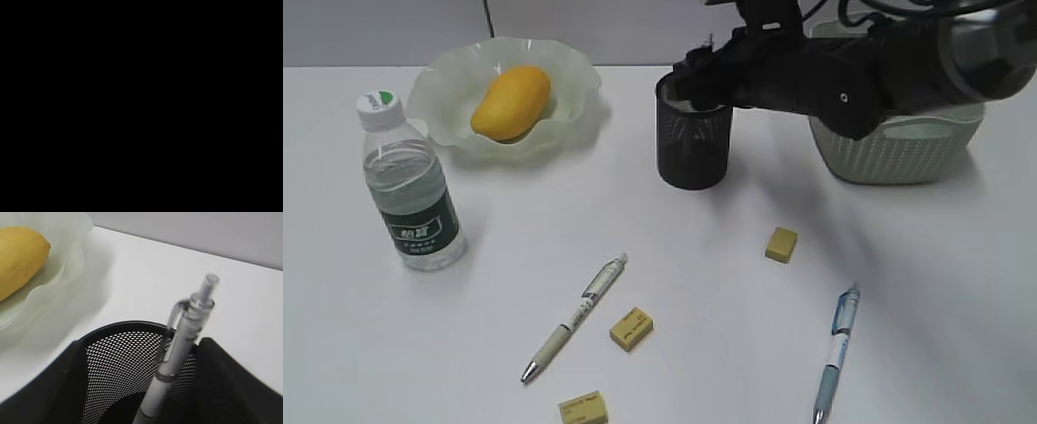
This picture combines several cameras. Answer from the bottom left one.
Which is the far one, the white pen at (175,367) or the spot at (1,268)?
the spot at (1,268)

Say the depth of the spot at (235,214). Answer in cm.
27.5 cm

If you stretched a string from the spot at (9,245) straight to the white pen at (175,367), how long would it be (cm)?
22.7 cm

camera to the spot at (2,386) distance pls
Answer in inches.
9.5 in

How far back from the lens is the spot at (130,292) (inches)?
11.6 in

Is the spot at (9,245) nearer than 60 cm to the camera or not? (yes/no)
yes

